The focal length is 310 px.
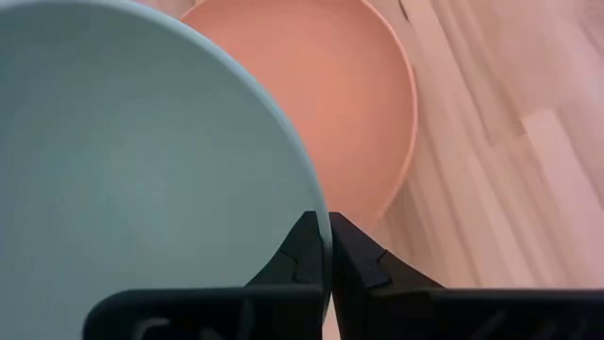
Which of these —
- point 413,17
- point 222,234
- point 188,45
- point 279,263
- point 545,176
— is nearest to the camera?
point 279,263

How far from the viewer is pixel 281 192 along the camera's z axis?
4.42 inches

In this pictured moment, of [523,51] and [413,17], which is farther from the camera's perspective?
[413,17]

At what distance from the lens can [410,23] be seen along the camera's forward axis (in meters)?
0.249

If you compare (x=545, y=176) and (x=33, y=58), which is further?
(x=545, y=176)

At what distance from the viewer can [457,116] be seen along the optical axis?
23.3 centimetres

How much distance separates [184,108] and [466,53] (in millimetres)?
223

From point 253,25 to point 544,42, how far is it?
23.8 centimetres

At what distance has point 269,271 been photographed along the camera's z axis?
0.064 m

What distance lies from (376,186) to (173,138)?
0.540ft

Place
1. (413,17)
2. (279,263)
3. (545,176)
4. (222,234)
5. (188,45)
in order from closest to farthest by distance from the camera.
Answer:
(279,263) → (188,45) → (222,234) → (545,176) → (413,17)

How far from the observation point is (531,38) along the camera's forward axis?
0.224m

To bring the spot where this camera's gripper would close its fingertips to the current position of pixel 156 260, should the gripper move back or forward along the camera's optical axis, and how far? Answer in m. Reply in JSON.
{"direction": "forward", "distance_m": 0.020}

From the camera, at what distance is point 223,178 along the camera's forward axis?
0.388ft

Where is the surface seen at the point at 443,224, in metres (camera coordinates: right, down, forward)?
(0.109, 0.039, 0.228)

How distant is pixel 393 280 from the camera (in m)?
0.061

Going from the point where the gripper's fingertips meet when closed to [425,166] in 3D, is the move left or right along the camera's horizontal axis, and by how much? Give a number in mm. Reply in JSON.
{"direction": "right", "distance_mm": 87}

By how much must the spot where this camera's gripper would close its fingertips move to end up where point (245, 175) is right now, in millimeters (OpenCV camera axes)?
(-31, -18, 6)

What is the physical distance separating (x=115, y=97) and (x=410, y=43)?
222 mm

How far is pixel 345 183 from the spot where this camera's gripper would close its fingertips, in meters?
0.141

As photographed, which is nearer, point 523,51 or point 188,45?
point 188,45

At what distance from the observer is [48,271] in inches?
5.15

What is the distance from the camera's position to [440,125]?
0.235 m

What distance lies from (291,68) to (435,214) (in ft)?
0.569

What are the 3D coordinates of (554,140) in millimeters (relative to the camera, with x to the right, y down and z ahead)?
(182, -23, 214)

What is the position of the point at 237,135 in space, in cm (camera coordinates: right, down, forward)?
(-2.3, -1.4, 11.1)

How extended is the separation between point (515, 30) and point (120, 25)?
0.264 meters
